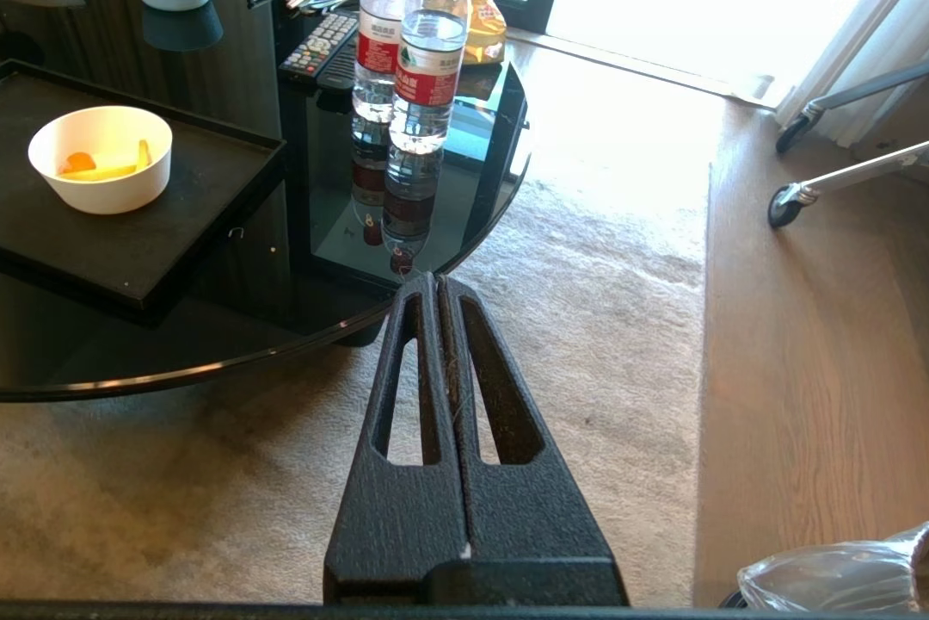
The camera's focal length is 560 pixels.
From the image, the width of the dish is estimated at 11.9 centimeters.
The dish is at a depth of 53.9 centimeters.
